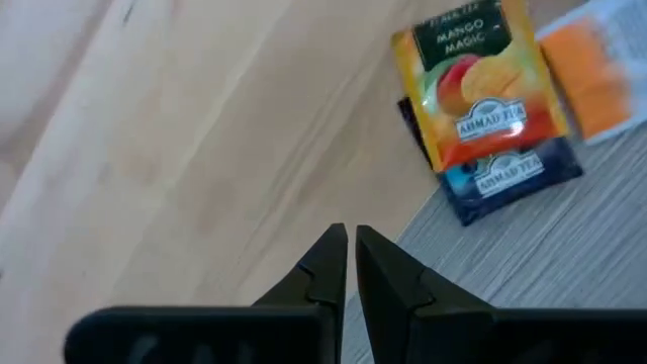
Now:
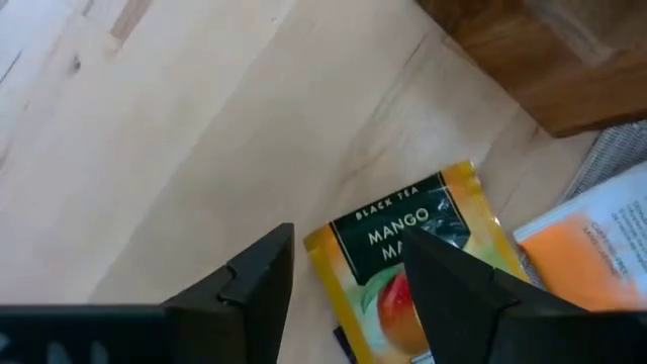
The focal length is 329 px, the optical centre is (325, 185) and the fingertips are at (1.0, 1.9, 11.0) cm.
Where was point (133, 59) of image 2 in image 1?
out of view
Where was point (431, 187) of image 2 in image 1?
[488, 3]
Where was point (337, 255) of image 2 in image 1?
[412, 51]
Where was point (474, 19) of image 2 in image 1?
out of view
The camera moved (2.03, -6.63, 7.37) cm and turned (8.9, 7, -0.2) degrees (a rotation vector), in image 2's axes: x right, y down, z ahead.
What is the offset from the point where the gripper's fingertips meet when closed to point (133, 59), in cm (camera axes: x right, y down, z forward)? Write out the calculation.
In image 1: out of view, so can't triangulate
Depth ≈ 11.3 cm
Right of the camera = (x - centre x) * depth / focal length = (133 - 325) * 11.3 / 329 = -6.6 cm
Down from the camera = (y - centre y) * depth / focal length = (59 - 185) * 11.3 / 329 = -4.3 cm
Offset = (right, down, depth) - fingertips = (-6.6, -4.3, 11.3) - (1.0, 1.9, 11.0) = (-7.6, -6.2, 0.3) cm
Between the fingers? no
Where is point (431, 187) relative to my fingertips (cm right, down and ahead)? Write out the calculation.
In image 1: (488, 3)
Lens distortion: small
Corrected for the turn = (488, 3) rotated by (-8.9, -7, 0.2) degrees = (432, 72)
Parallax in y = 72 - 187 = -115 px
Pixels from centre = 72 - 185 = -113 px
Depth = (focal length * move down - pixels from centre * move ahead) / parallax = (329 * (-6.63) - (-113) * 7.37) / (-115) = (-2181.27 - (-832.81)) / (-115) = -1348.46 / (-115) = 11.7 cm
Right of the camera = (x - centre x) * depth / focal length = (431 - 325) * 11.7 / 329 = 3.8 cm
Down from the camera = (y - centre y) * depth / focal length = (187 - 185) * 11.7 / 329 = 0.1 cm
Offset = (right, down, depth) - fingertips = (3.8, 0.1, 11.7) - (1.0, 1.9, 11.0) = (2.8, -1.8, 0.7) cm
Between the fingers? maybe
